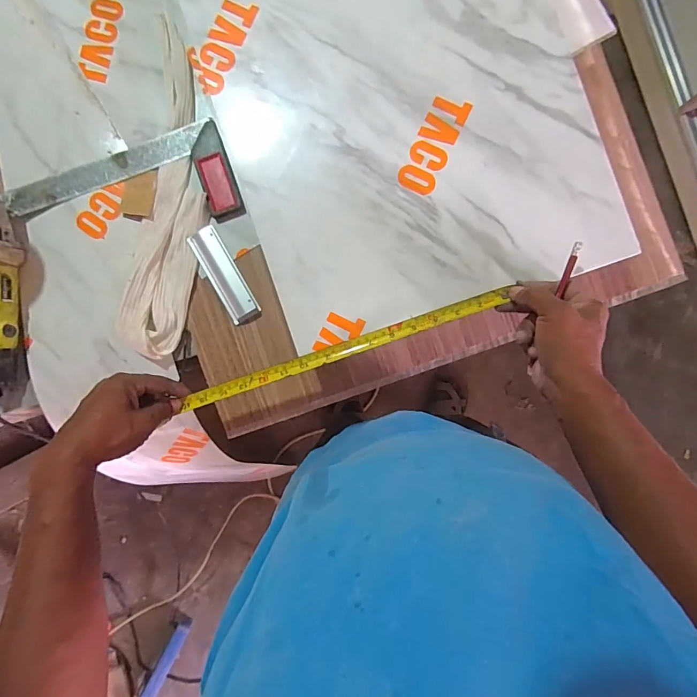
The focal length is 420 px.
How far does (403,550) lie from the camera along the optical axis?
246 mm

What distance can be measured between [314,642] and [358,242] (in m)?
0.384

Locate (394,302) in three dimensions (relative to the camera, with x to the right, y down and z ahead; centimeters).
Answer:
(5.2, -5.3, 47.5)

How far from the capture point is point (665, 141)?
1.303 metres

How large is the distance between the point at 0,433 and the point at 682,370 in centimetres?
233.3

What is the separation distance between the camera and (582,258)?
0.468 metres

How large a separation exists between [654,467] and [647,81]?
1.499 meters

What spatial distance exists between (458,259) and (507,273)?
5.5 centimetres

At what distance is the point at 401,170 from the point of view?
0.475 meters

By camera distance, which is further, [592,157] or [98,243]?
[98,243]

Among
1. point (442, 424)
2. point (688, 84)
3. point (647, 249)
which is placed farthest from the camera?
point (688, 84)

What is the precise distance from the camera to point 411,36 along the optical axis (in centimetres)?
47.4

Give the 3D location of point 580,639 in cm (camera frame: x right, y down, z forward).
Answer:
(10.1, 12.7, 18.2)

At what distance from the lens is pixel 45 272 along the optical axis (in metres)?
0.560

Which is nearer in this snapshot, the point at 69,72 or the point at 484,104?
the point at 484,104

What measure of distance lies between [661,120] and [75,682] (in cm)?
180.2

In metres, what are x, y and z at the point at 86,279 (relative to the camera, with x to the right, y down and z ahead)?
(-0.349, -0.092, 0.557)

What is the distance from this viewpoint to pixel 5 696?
30.3cm

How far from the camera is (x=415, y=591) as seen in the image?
0.219 m

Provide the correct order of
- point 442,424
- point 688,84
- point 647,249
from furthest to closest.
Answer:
point 688,84 > point 647,249 > point 442,424

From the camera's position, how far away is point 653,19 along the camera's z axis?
1.248 metres

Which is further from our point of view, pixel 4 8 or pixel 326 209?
pixel 4 8

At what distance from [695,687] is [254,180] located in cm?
52.2
